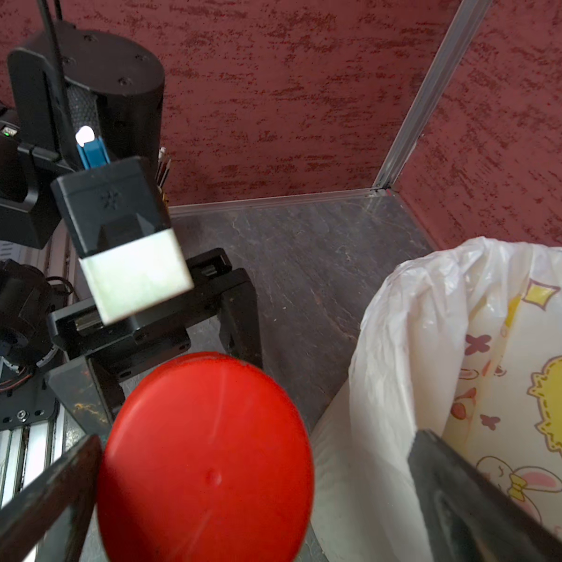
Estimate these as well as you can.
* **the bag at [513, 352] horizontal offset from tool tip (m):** right 0.22
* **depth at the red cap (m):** 0.09
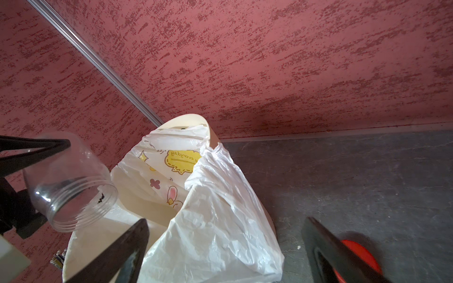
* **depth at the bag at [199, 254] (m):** 0.15
